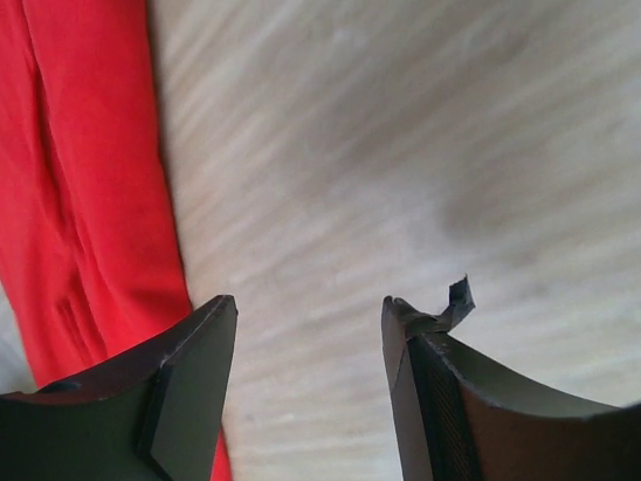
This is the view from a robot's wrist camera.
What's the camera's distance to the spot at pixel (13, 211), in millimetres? 285 millimetres.
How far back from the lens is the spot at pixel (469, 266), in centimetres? It's roughly 16.3 centimetres from the lens.
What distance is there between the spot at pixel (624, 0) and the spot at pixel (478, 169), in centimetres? That's roughly 5.4 centimetres.
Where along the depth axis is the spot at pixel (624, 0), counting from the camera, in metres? Maybe 0.109 metres.
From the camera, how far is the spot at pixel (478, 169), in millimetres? Approximately 145 millimetres.
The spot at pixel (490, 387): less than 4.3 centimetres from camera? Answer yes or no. no
